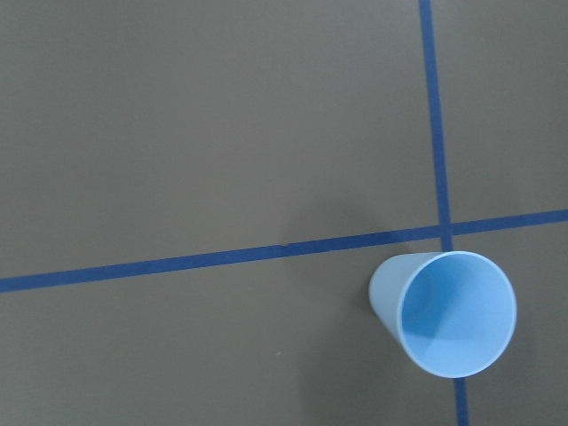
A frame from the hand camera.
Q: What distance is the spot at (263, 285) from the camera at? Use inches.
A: 11.9
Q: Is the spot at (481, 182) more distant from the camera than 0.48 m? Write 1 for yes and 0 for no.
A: 0
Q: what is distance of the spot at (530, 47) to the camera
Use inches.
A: 12.9
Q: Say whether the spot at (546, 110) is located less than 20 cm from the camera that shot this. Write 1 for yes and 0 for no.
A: 0
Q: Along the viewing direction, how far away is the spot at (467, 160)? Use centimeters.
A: 32.1
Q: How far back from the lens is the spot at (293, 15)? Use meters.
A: 0.302
